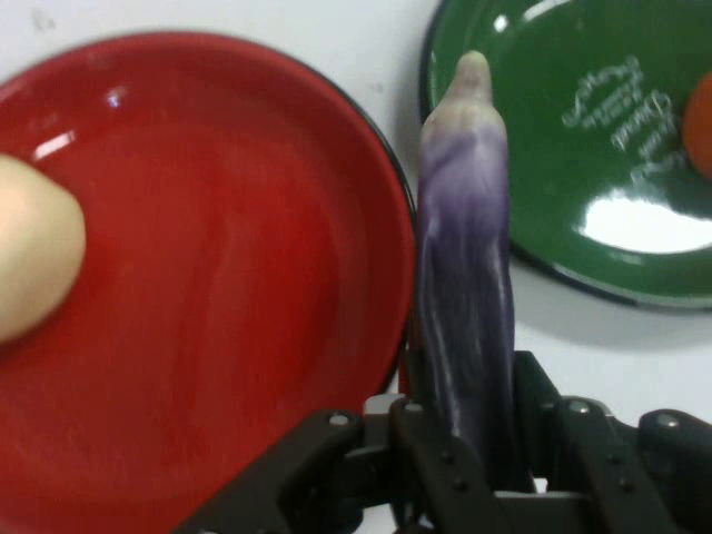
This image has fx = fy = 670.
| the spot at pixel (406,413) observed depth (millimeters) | 133 |
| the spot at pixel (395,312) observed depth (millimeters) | 281 |
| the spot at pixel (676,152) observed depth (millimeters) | 324 |
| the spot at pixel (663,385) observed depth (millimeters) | 290 |
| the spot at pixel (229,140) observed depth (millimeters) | 338 |
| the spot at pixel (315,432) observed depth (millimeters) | 131 |
